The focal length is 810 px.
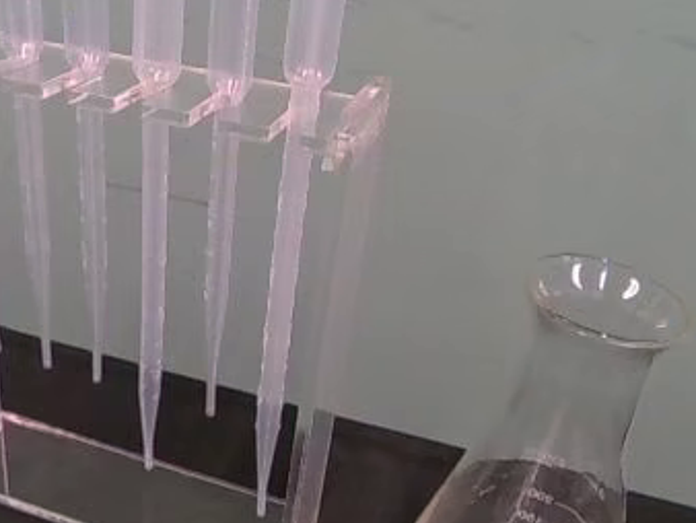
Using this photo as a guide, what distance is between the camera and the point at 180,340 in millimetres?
667

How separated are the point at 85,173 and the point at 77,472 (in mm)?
143

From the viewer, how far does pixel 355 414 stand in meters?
0.70

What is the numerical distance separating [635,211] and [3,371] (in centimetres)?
42.2

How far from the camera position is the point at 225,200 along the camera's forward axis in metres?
0.25

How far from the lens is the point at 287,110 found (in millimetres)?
238

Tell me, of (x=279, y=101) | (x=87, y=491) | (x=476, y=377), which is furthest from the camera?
(x=476, y=377)

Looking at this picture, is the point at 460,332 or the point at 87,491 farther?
the point at 460,332

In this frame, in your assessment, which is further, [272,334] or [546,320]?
[272,334]

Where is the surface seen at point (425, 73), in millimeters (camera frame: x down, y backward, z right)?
(-129, -571, 52)

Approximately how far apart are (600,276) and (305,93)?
0.323 feet

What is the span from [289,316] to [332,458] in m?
0.14

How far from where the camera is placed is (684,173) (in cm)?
56.1

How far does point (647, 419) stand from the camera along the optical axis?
64.2 centimetres

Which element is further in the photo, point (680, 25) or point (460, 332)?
point (460, 332)

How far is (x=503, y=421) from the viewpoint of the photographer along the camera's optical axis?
9.72 inches

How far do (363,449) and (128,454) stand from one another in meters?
0.11

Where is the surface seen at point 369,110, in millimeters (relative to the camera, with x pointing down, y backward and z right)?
(-43, -236, 6)

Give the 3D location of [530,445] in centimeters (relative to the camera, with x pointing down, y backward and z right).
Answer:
(5.3, -23.8, 5.1)

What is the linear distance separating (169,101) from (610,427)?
0.16 meters

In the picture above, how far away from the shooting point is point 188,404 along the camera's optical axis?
38.8 cm

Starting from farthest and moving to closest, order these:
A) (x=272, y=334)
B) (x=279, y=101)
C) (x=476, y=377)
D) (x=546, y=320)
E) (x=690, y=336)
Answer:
(x=476, y=377)
(x=690, y=336)
(x=272, y=334)
(x=279, y=101)
(x=546, y=320)

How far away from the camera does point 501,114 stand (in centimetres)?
57.1
